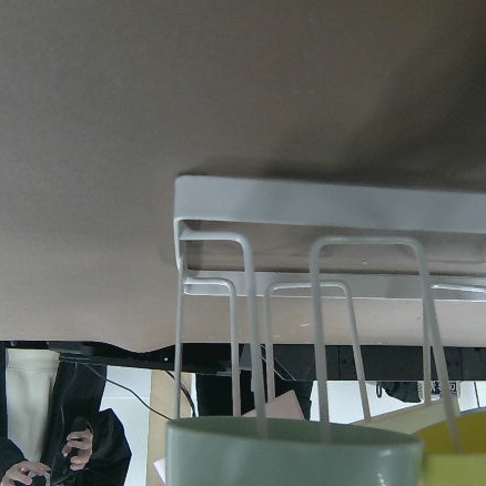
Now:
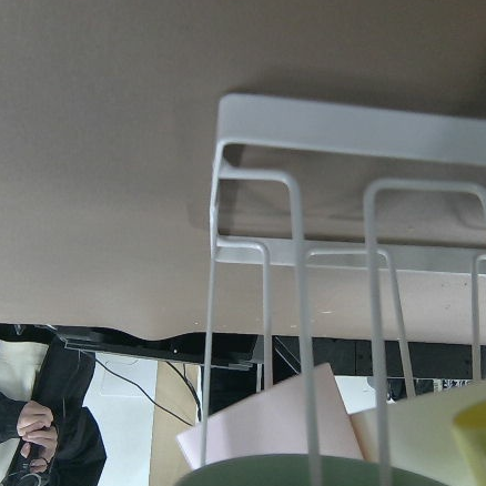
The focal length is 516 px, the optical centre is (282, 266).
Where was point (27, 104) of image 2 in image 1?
[5, 184]
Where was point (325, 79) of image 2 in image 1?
[261, 164]
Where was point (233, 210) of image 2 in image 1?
[201, 251]
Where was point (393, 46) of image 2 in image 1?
[313, 143]
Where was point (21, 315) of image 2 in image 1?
[13, 333]
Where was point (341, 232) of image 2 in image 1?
[302, 265]
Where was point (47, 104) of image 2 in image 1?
[23, 184]
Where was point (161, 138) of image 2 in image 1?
[126, 204]
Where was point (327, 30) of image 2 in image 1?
[255, 134]
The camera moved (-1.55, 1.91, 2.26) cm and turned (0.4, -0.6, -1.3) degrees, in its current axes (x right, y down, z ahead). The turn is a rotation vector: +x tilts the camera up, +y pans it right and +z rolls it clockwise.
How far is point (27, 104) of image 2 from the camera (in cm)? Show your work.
In image 1: (5, 184)
Lens distortion: small
Corrected for the turn = (5, 184) rotated by (-0.4, 0.6, 1.3) degrees = (14, 182)
Shift in y = 182 - 104 = 78 px
Pixels from centre = 182 - 266 = -84 px
Depth = (focal length * move down - pixels from centre * move ahead) / shift = (516 * 1.91 - (-84) * 2.26) / 78 = (985.56 - (-189.84)) / 78 = 1175.4 / 78 = 15.1 cm
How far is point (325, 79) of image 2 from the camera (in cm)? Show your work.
In image 1: (261, 164)
Lens distortion: small
Corrected for the turn = (261, 164) rotated by (-0.4, 0.6, 1.3) degrees = (269, 167)
Shift in y = 167 - 79 = 88 px
Pixels from centre = 167 - 266 = -99 px
Depth = (focal length * move down - pixels from centre * move ahead) / shift = (516 * 1.91 - (-99) * 2.26) / 88 = (985.56 - (-223.74)) / 88 = 1209.3 / 88 = 13.7 cm
